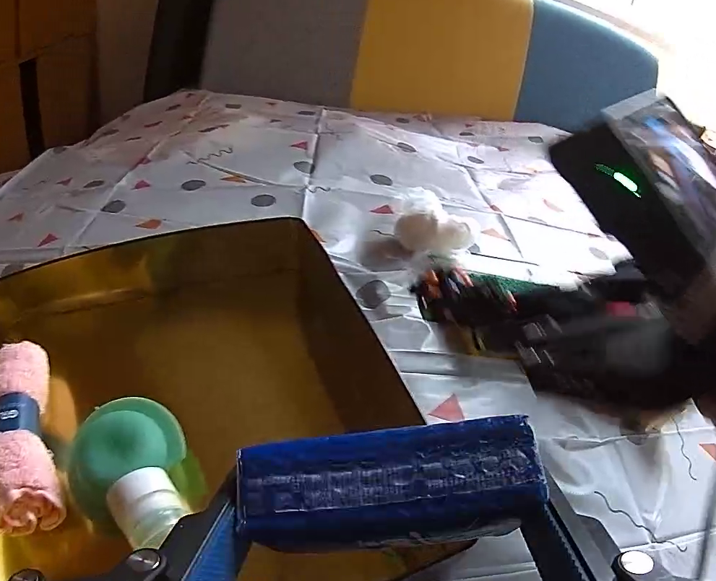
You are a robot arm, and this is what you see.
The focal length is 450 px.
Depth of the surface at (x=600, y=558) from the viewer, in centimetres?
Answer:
6.2 centimetres
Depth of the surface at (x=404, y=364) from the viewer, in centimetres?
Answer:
31.3 centimetres
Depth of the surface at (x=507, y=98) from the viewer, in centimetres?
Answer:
94.7 centimetres
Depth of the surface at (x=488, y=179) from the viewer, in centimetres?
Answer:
66.9 centimetres
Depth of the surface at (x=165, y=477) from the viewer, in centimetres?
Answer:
19.0 centimetres
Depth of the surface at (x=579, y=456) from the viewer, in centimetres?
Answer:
26.4 centimetres
